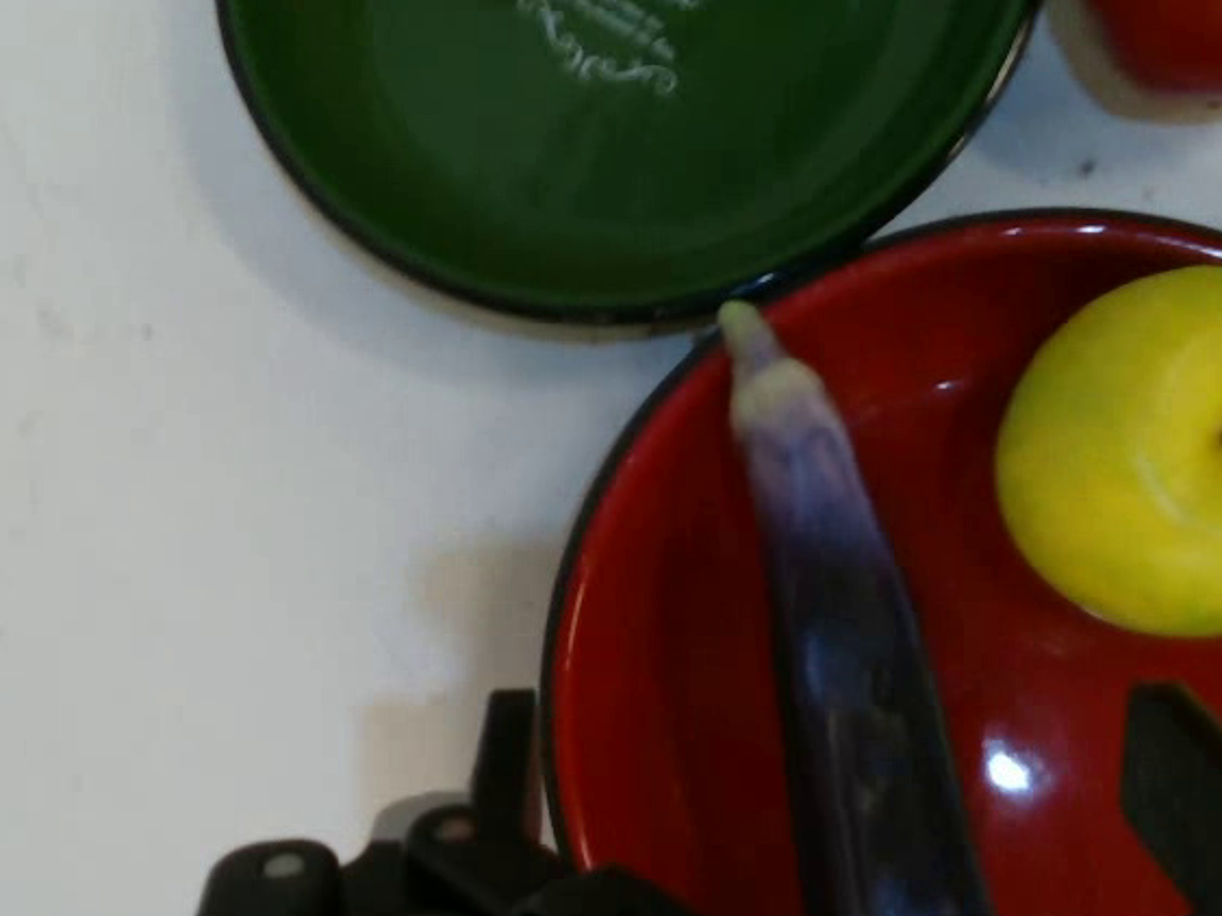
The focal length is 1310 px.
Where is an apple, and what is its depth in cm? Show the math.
Position in the image: (1147, 476)
Endpoints: (1135, 283), (1135, 630)
Size in the image = 630 - 283 = 347 px
True size ~ 7.9 cm
Distance from the camera = focal length * true size / size in the image = 1310 * 7.9 / 347 = 29.8 cm
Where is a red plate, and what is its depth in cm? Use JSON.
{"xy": [647, 695], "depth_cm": 34.0}
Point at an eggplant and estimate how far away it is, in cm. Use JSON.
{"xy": [843, 630], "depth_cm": 30.5}
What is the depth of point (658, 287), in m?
0.343
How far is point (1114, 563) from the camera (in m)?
0.293
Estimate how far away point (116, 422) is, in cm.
38.4
